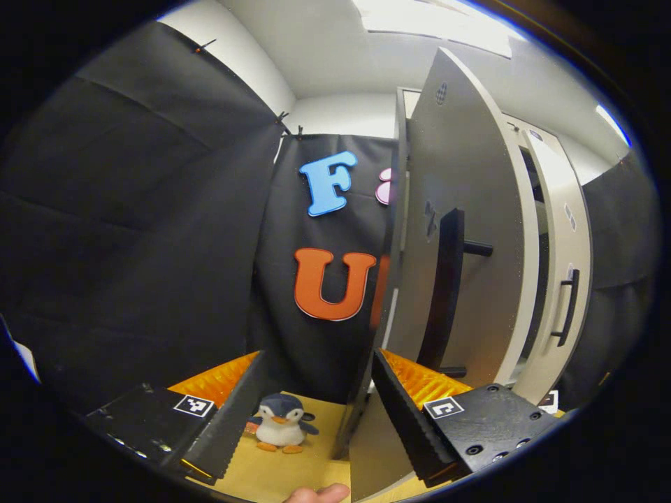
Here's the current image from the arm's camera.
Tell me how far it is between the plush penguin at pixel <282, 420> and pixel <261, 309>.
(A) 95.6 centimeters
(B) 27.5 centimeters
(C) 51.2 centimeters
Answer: C
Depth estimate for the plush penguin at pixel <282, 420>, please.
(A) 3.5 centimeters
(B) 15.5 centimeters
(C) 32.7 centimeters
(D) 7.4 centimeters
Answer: C
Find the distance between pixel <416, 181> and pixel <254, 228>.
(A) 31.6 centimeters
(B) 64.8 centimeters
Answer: B
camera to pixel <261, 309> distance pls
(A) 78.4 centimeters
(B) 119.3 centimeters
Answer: A
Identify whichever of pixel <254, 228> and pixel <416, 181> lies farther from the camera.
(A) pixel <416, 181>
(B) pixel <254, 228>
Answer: B
